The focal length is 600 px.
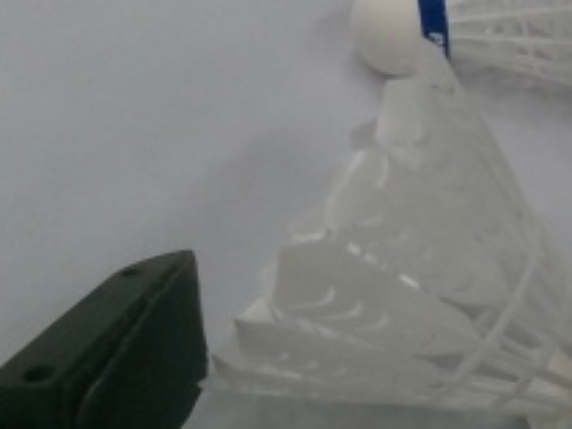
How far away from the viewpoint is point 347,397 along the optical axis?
0.263 feet

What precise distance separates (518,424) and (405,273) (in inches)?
2.24

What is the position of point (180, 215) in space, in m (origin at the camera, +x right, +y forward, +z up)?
(-0.022, 0.134, 0.000)

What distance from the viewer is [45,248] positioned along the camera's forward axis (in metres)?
0.130

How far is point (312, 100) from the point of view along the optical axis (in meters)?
0.151

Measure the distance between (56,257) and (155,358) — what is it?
5.9 centimetres

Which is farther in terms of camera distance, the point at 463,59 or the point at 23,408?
the point at 463,59

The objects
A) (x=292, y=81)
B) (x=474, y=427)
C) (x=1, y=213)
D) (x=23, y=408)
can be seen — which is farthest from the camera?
(x=292, y=81)

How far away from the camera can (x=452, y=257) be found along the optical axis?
0.076 meters

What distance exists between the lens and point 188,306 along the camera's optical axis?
0.289 feet

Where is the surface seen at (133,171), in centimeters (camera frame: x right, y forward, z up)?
(-3.3, 14.0, 0.9)

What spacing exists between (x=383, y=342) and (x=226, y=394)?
4.8cm

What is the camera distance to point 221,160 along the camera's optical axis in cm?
14.2

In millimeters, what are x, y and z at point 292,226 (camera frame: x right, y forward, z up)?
(2, 133, -3)

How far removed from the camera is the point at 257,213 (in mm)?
135

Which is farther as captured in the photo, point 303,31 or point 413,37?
point 303,31

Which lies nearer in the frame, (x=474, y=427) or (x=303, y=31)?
(x=474, y=427)

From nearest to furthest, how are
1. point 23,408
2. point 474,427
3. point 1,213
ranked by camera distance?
1. point 23,408
2. point 474,427
3. point 1,213

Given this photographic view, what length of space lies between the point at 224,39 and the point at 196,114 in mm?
25

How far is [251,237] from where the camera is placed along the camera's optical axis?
0.132 metres

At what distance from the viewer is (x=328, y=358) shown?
3.11 inches

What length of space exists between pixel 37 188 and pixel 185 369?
6.8cm
